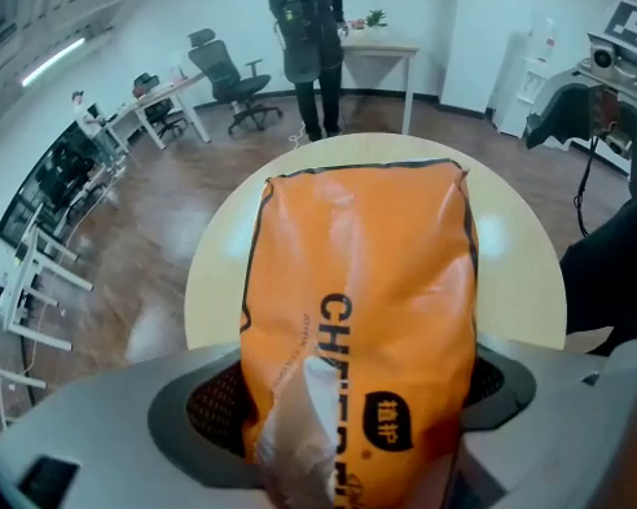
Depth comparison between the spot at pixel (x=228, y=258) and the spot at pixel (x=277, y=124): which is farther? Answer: spot at pixel (x=277, y=124)
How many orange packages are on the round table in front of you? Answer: One
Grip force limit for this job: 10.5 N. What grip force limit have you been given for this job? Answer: The grip force limit is 10.5 N.
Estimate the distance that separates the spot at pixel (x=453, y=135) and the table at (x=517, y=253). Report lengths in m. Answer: 1.89
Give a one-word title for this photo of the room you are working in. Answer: Office
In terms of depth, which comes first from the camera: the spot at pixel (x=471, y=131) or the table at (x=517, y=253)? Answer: table at (x=517, y=253)
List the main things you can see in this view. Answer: Orange package, round table, desks, office chairs, people, plant
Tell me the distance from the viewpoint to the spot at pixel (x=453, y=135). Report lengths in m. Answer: 1.36
